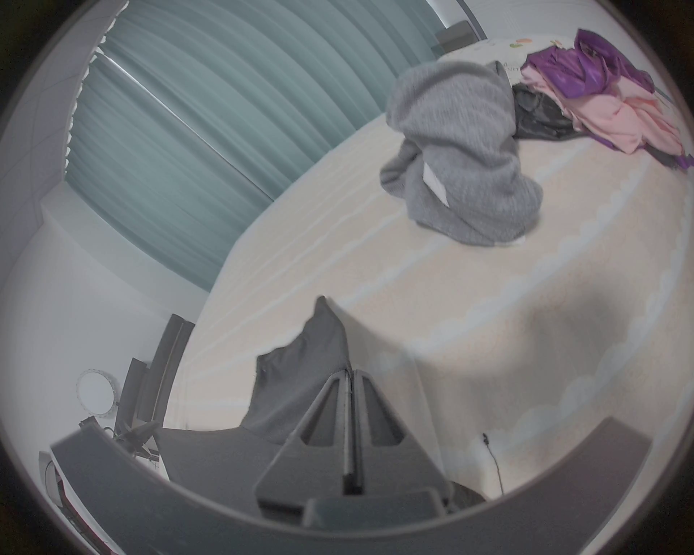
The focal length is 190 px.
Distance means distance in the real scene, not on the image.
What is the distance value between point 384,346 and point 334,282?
0.108 metres

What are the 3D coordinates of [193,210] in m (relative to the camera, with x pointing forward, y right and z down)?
(1.311, -1.346, -0.581)

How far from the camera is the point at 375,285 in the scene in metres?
0.183

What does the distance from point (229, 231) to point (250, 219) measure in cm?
27.8

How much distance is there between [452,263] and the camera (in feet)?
0.465

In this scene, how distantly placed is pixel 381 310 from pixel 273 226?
59.7 cm

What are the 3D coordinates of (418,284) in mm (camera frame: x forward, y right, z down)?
(153, 61, 6)

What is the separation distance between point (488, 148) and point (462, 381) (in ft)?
0.510

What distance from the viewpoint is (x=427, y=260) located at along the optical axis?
15.9cm

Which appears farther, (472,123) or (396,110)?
(396,110)

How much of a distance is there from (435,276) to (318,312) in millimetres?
121

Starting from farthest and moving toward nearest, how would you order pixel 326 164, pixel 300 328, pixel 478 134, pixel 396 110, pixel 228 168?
1. pixel 228 168
2. pixel 326 164
3. pixel 300 328
4. pixel 396 110
5. pixel 478 134

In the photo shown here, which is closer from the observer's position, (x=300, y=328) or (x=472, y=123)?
(x=472, y=123)

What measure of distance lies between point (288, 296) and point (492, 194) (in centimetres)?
27.3

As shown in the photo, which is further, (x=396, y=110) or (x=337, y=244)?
(x=337, y=244)

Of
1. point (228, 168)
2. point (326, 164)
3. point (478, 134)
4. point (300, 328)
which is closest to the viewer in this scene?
point (478, 134)

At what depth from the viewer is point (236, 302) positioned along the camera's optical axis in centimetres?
44.6

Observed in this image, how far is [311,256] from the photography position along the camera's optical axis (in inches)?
12.07

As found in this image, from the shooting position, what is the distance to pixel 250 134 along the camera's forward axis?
3.159 ft

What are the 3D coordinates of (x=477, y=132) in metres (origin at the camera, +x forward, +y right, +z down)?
(0.096, 0.094, -0.104)

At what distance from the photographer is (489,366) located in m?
0.090

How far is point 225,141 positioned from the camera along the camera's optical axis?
0.965 metres

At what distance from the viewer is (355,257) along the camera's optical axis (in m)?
0.227
